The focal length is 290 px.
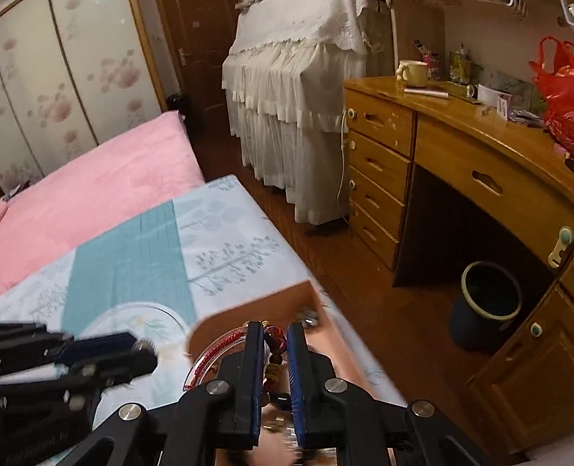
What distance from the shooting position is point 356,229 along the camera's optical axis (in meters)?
1.231

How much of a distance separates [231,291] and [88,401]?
0.250m

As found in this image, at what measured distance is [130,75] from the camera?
6.615ft

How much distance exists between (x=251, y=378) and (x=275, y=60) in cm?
138.4

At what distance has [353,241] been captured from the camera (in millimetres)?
1317

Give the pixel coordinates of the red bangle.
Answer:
[214,352]

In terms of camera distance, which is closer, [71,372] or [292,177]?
[71,372]

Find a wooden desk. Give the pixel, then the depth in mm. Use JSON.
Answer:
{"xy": [468, 148], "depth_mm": 532}

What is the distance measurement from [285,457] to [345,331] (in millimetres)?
138

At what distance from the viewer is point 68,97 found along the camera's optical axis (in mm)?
1819

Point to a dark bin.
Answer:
(489, 310)

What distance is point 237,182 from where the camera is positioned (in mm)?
539

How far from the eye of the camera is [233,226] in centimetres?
43.0

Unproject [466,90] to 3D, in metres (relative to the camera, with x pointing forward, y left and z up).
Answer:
(0.782, -0.645, 0.531)

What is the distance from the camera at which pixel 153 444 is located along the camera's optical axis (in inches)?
2.23

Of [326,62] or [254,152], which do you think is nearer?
[326,62]

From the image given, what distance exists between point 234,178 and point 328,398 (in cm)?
51.7

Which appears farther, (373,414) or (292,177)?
(292,177)

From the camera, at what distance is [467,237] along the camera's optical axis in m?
1.006

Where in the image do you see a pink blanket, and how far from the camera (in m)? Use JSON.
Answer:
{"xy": [89, 195], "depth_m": 0.983}

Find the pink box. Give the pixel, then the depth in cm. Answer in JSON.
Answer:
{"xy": [260, 310], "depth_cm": 26.7}

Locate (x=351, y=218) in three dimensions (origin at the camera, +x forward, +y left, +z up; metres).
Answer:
(1.236, -0.287, 0.068)
